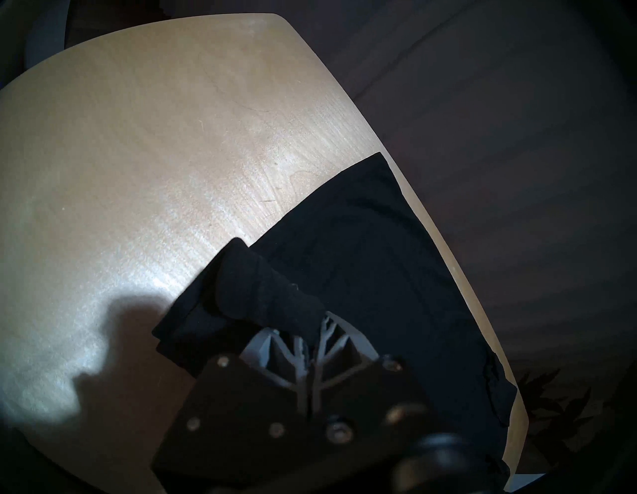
distance from camera to point x=182, y=383 ... 14.1 cm
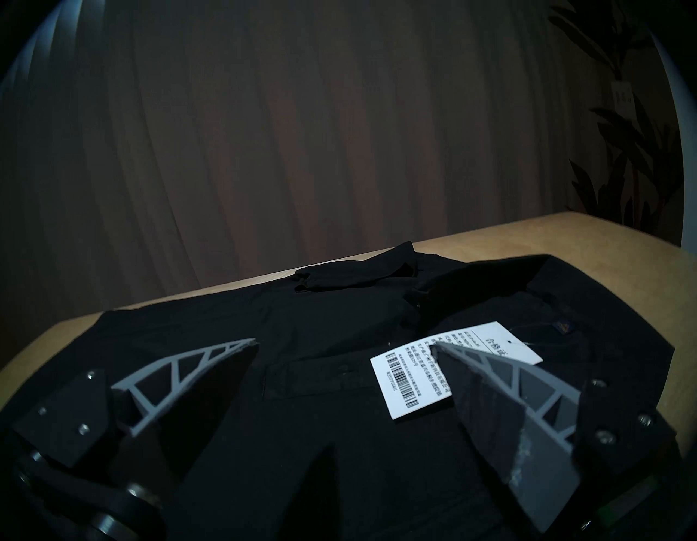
distance from camera to point x=185, y=346 ... 27.1 cm
